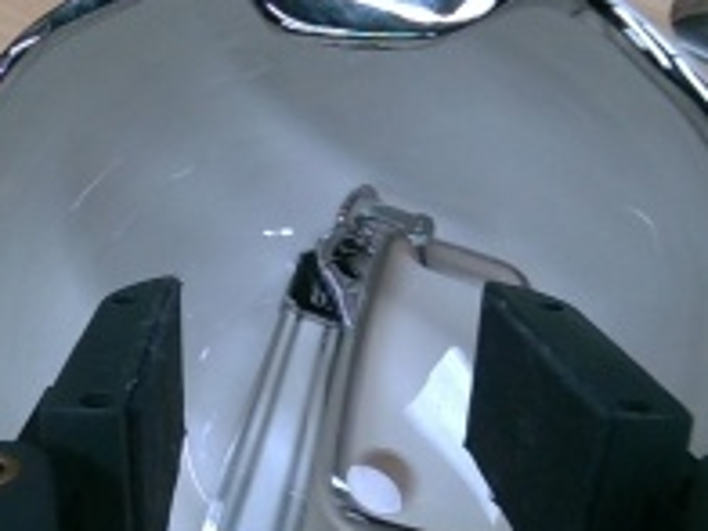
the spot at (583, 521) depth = 8 cm
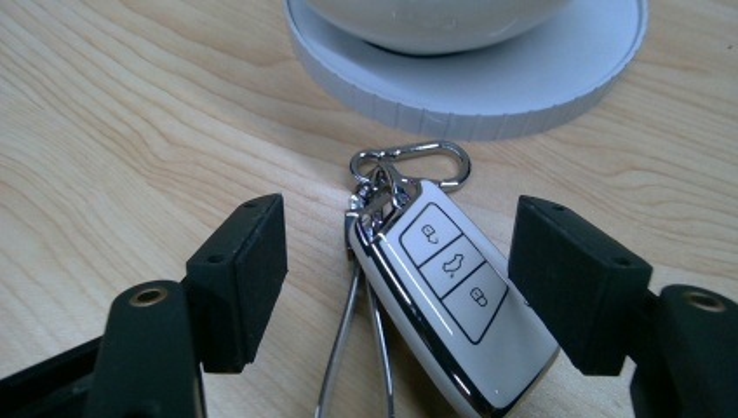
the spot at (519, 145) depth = 15 cm
